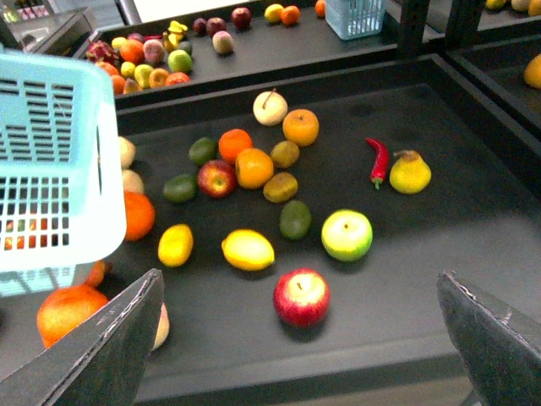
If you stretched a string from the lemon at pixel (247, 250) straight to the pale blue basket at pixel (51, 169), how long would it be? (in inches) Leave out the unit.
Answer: 14.1
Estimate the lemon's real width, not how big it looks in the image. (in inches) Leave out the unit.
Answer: 3.1
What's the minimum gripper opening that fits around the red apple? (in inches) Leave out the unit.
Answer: 3.2
